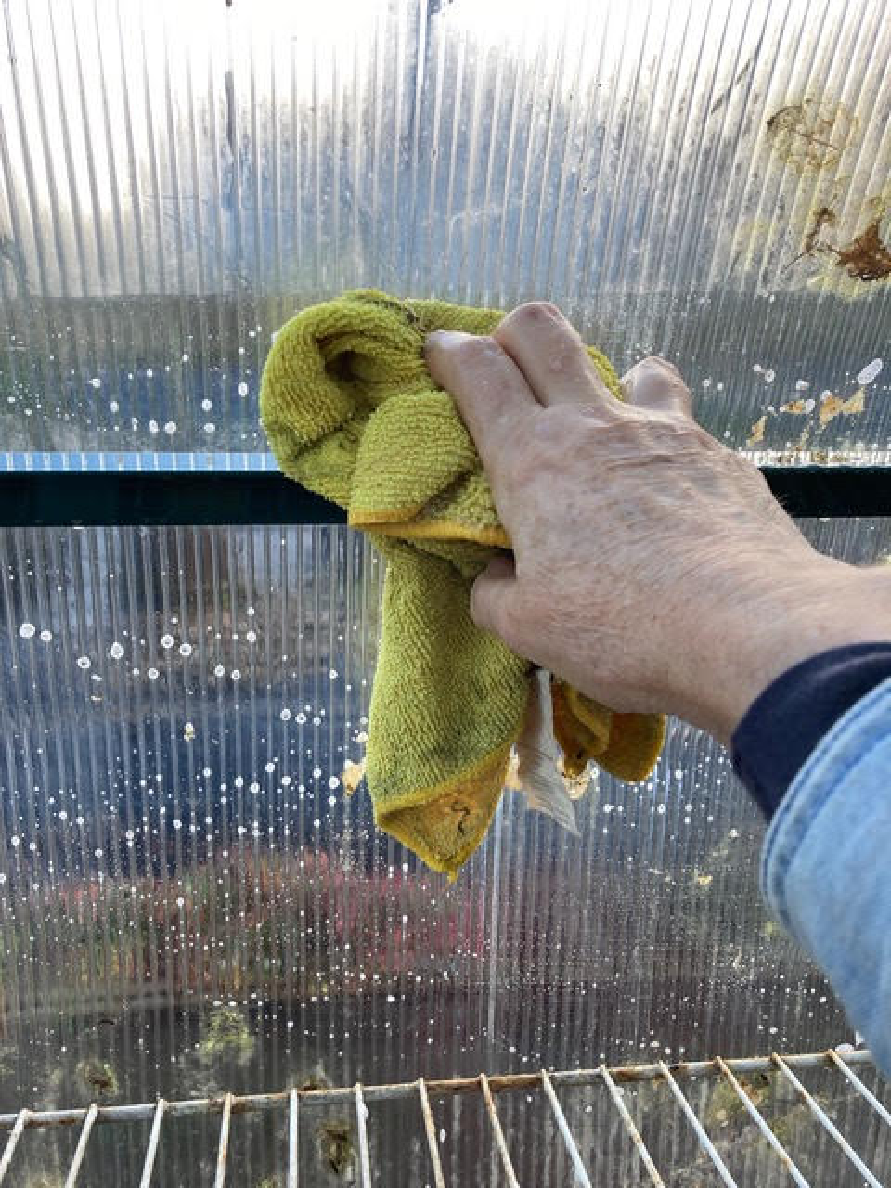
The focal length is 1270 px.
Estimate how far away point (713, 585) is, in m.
0.411
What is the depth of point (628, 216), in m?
0.681
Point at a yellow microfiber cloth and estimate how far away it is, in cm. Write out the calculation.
Location: (433, 563)
Endpoints: (344, 296), (472, 852)
Span in pixels = √((472 - 344)² + (852 - 296)²) = 571 px
Actual span ≈ 24.0 cm
Distance from the camera = focal length · actual span / span in pixels = 1270 · 24.0 / 571 = 53.4 cm
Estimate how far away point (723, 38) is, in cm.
63.4
